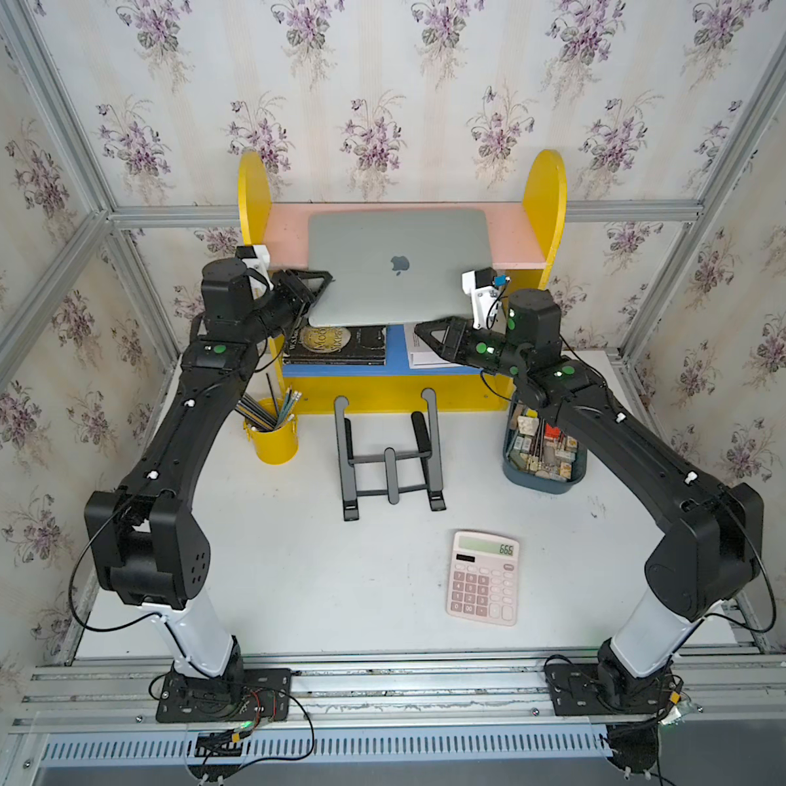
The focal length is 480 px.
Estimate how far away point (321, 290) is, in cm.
73.5
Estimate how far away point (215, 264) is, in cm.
62.1
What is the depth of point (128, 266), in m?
1.02
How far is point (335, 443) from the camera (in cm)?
93.7
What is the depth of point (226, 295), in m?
0.59
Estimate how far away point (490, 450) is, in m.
1.04
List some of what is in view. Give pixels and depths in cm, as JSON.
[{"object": "pink calculator", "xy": [487, 559], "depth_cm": 86.5}, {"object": "yellow pencil cup", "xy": [278, 446], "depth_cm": 100.8}]
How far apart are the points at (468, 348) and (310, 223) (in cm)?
35.6
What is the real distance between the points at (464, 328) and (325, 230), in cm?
31.0
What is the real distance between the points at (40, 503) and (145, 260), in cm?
55.4
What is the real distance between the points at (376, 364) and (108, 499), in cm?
61.7
